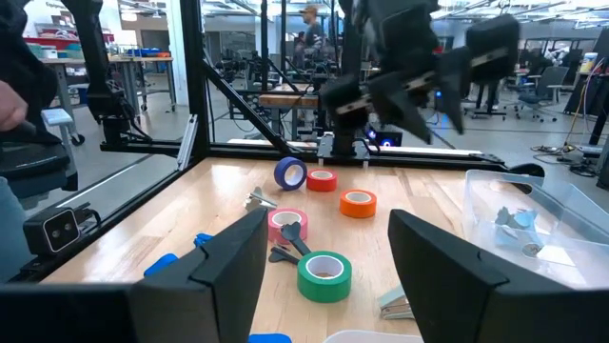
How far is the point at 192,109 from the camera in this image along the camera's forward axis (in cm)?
74.9

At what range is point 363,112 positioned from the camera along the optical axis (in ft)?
1.121

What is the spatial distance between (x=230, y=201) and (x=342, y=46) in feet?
1.358

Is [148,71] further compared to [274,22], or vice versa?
[148,71]

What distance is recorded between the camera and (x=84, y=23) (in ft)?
2.248

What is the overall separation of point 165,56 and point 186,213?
4405 mm

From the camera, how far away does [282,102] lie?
1.704 m

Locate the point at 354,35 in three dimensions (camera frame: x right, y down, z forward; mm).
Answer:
(105, -283, 640)

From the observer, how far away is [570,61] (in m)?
4.257

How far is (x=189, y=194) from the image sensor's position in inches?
22.60

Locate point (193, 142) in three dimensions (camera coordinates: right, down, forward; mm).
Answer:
(-269, -72, 751)

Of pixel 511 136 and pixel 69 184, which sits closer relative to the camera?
pixel 69 184

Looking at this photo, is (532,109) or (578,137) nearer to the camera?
(578,137)

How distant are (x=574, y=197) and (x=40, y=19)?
14.313ft

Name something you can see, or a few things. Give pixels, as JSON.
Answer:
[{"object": "staple remover", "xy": [519, 218]}, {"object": "blue ring", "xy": [289, 171]}]

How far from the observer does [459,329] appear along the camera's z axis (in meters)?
0.066

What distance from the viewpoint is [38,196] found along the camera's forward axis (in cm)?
146.2

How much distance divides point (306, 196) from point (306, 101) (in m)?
1.186
